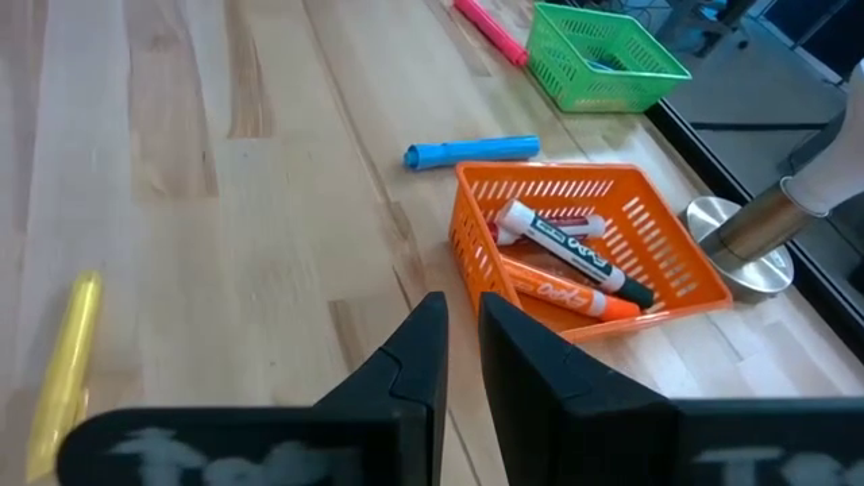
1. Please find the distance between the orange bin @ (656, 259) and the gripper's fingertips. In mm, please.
roughly 233mm
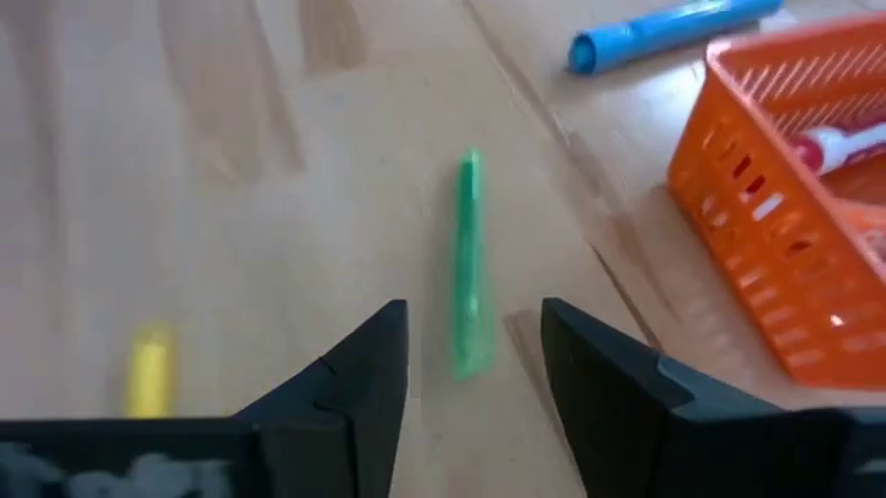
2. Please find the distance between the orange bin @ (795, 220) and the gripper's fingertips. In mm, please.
roughly 93mm
